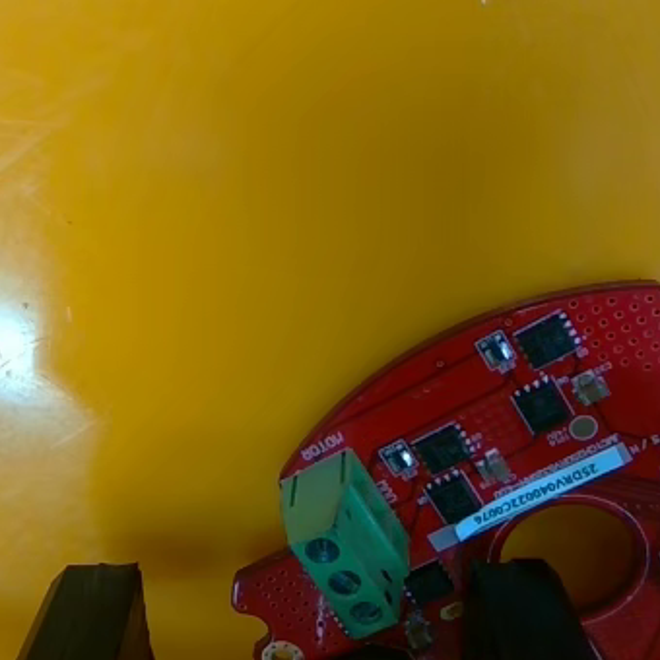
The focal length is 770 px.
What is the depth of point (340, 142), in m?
0.084
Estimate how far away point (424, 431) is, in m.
0.097
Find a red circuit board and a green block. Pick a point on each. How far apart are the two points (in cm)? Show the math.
Red circuit board: at (525, 476), depth ≈ 9.8 cm
Green block: at (342, 542), depth ≈ 9.1 cm
Difference across the image ≈ 2.4 cm
Depth difference = 9.8 - 9.1 = 0.7 cm
Distance = √(difference across the image² + depth difference²) = √(2.4² + 0.7²) = 2.5 cm
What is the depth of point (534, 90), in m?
0.082
